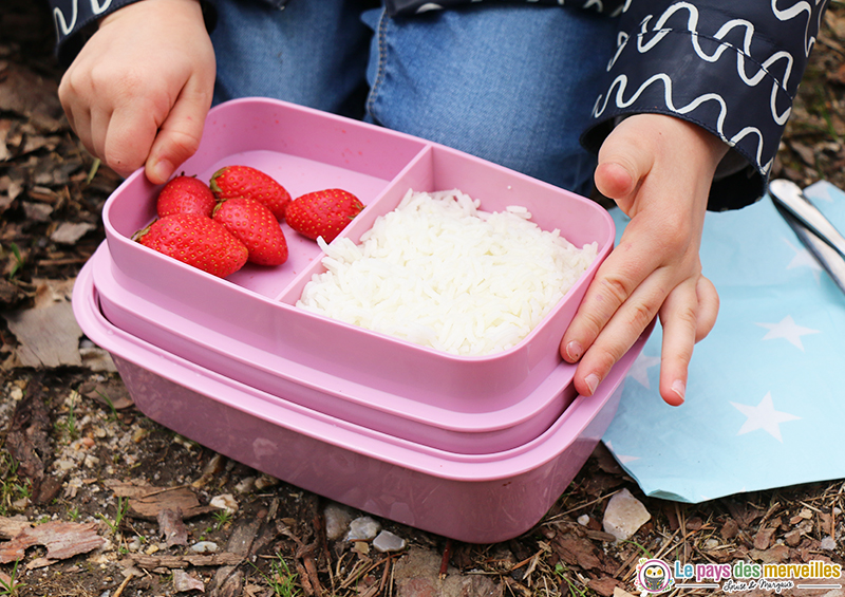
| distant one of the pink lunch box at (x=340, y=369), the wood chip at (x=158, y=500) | wood chip |
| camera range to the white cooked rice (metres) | 0.393 |
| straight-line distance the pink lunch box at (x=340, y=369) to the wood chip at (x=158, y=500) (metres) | 0.108 |
